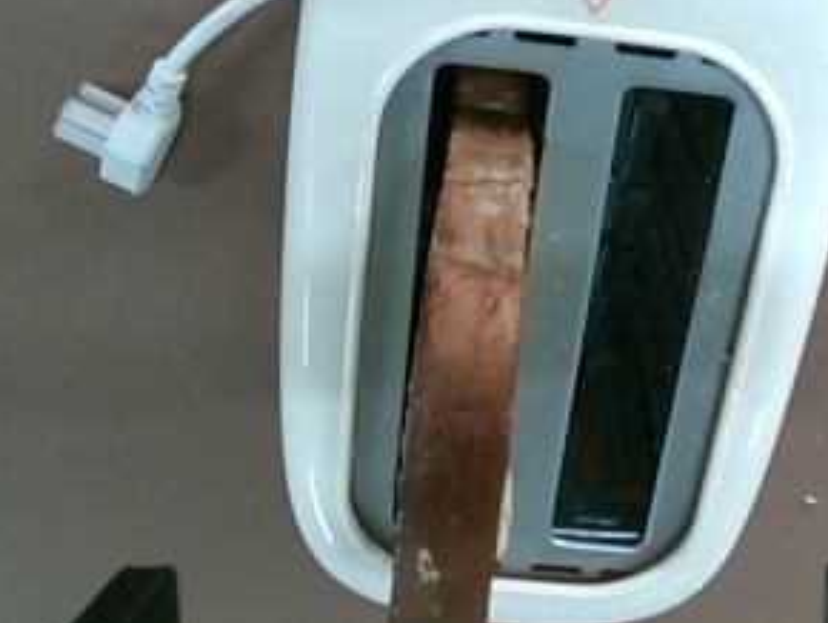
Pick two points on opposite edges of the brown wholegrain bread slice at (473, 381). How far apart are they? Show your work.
True span ≈ 1.8 cm
Edge pixels: (411, 375), (514, 385)
Span in pixels = √((514 − 411)² + (385 − 375)²) = 103 px
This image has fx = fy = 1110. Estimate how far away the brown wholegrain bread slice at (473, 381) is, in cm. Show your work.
Depth = focal length × true span / span in pixels = 1110 × 1.8 / 103 = 19.4 cm
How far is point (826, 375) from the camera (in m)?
0.47
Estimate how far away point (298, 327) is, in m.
0.26
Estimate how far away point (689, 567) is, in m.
0.29
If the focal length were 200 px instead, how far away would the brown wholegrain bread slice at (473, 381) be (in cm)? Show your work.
Depth = focal length × true span / span in pixels = 200 × 1.8 / 103 = 3.5 cm
